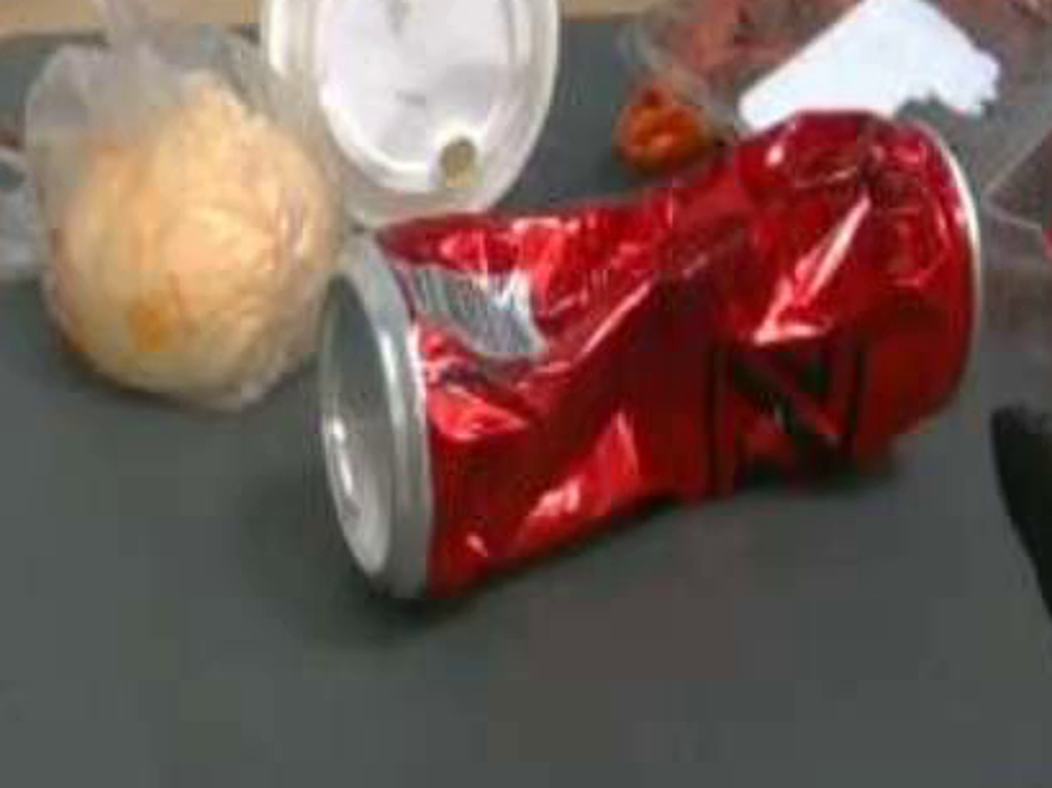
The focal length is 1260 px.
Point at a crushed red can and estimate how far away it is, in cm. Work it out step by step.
Location: (540, 376)
Edges: (323, 436), (979, 258)
Size in the image = sqrt((979 - 323)^2 + (436 - 258)^2) = 680 px
True size ≈ 14.0 cm
Depth = focal length * true size / size in the image = 1260 * 14.0 / 680 = 25.9 cm
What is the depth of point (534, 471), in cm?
24.8
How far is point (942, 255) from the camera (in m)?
0.26
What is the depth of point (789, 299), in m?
0.26
